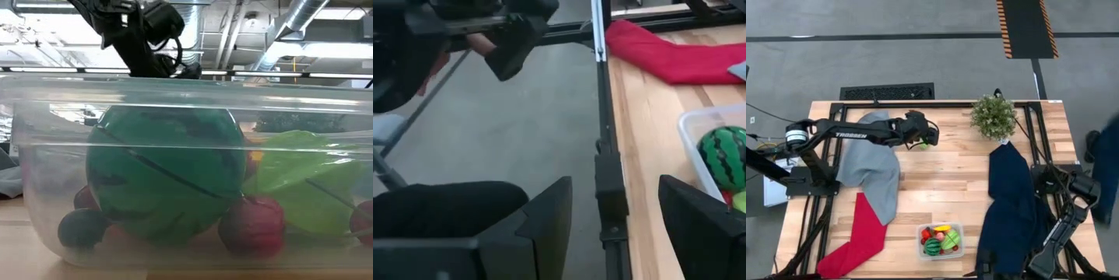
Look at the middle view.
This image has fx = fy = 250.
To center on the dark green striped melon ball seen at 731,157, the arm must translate right.
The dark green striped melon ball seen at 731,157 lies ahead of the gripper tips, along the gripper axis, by 0.10m.
